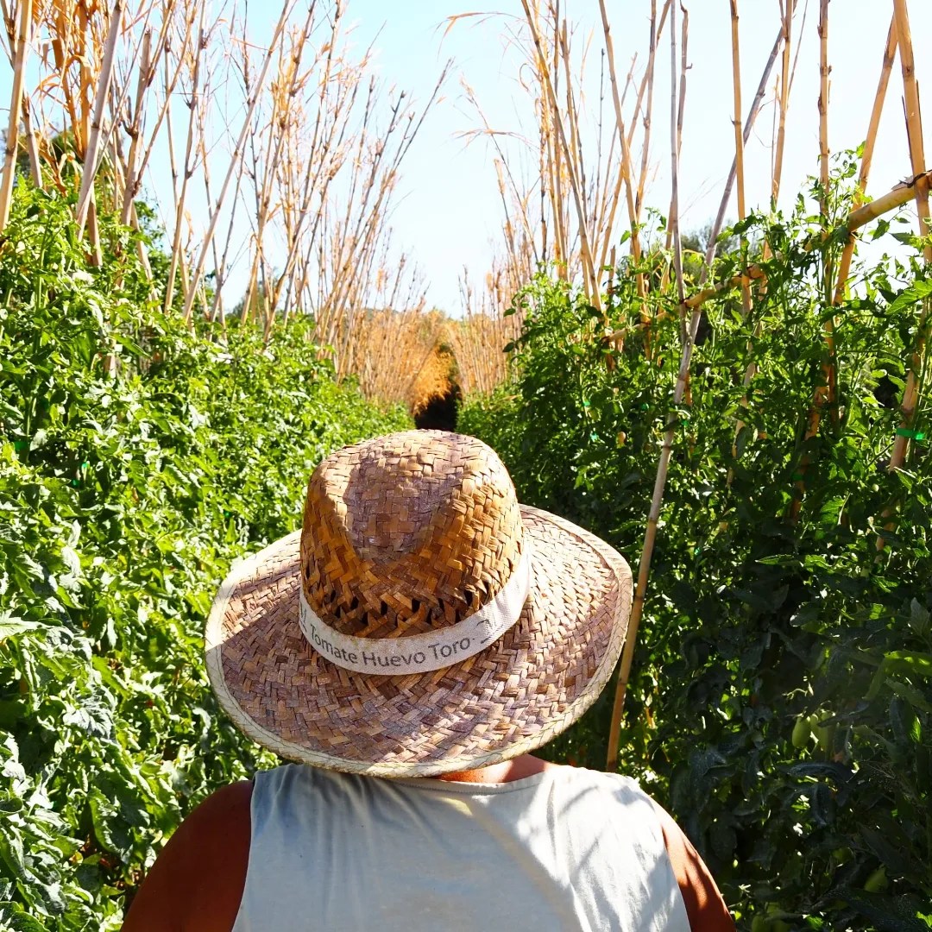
Q: What's the hat crown's width? (in cm) Reply in plain English.
A: Measured across, the hat crown comes to 15.9 centimeters.
Q: What's the minimum gripper opening that fits around the white hat band? (in cm) Reply in plain English.
A: The breadth of the white hat band is about 2.9 centimeters.
Q: Estimate how far the straw hat at <418, 617> lies from the white hat band at <422, 643> in the physical scene. (in cm) Reply in plain English.
A: Measured point to point, the white hat band at <422, 643> and the straw hat at <418, 617> are 2.0 centimeters apart.
Q: Would a 20 centimeters slot accommodate the straw hat widthwise? True or false?
A: false
